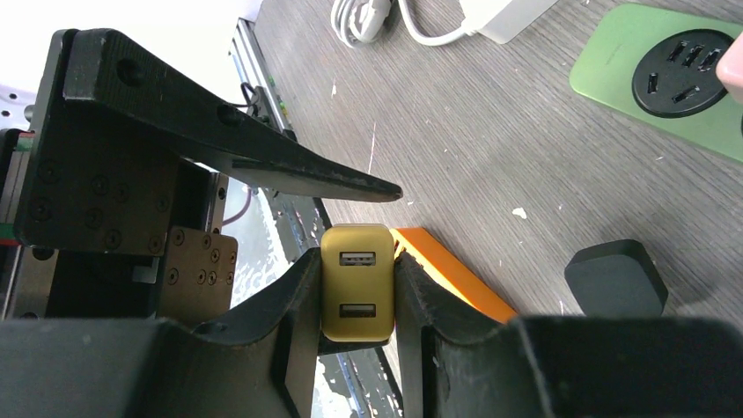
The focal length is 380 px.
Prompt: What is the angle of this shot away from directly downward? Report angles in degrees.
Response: 52°

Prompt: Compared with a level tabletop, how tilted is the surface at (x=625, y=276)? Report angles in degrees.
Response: 20°

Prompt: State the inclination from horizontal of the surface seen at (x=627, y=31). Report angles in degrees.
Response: 1°

